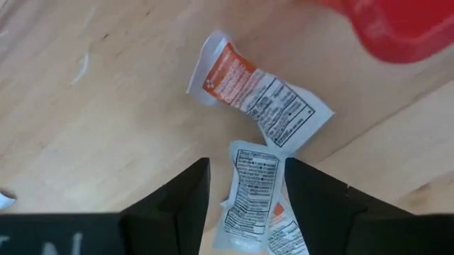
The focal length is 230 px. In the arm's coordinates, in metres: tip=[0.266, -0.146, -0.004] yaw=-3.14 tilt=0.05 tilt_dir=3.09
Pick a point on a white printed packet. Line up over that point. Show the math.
White printed packet: pixel (240, 185)
Going straight down, the gripper lands at: (248, 164)
Gap right in the picture ≈ -0.004 m
Gap up in the picture ≈ -0.012 m
Picture right, in the arm's axes = (cos(yaw), sin(yaw)) = (cos(-3.14), sin(-3.14)) = (-1.000, -0.002)
Picture up, in the arm's axes = (-sin(yaw), cos(yaw)) = (0.002, -1.000)
Move = gap right × picture right + gap up × picture up = -0.004 × (-1.000, -0.002) + (-0.012) × (0.002, -1.000) = (0.004, 0.012) m
Goal = tip + move = (0.266, -0.146) + (0.004, 0.012) = (0.270, -0.134) m
Distance to move = √(0.004² + 0.012²) = 0.013 m
Already lined up (within 0.02 m)? 0.013 < 0.02, so yes
